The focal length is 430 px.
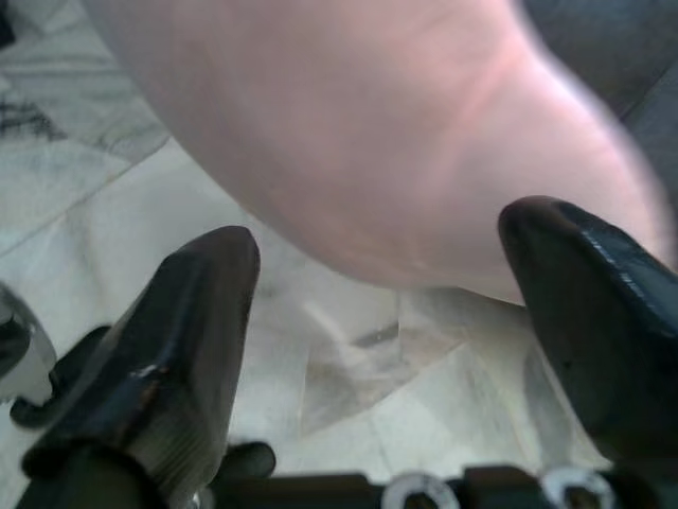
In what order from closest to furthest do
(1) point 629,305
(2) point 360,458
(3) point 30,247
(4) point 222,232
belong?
(1) point 629,305 → (4) point 222,232 → (2) point 360,458 → (3) point 30,247

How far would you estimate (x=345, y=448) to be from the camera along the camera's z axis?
2.079 feet

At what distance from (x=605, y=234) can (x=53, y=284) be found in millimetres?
859

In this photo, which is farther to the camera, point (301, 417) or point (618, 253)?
point (301, 417)

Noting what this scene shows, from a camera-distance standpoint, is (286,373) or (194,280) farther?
(286,373)

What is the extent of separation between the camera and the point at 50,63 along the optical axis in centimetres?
96.3

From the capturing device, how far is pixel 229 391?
0.256 feet

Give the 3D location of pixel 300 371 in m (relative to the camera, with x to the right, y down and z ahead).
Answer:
(-0.058, 0.200, 0.676)

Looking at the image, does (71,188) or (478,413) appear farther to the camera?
(71,188)

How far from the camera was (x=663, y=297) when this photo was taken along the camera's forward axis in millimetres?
60

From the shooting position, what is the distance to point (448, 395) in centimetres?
67.7

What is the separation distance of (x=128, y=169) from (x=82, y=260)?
20.8 cm

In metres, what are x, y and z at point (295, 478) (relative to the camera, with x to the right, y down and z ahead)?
(-0.006, 0.032, 0.058)

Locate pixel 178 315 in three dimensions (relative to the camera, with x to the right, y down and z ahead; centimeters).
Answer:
(-2.3, 1.0, 6.3)

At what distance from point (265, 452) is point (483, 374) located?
362 mm

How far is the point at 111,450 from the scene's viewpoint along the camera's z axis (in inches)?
2.26

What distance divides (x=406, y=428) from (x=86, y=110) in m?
0.89

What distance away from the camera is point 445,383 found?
68.4 centimetres

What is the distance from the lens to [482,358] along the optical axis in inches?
27.81

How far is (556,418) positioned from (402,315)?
291 millimetres

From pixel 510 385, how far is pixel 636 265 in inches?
27.78

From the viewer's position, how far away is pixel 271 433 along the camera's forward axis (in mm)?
633

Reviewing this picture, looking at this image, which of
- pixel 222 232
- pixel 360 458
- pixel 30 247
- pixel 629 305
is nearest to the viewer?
pixel 629 305
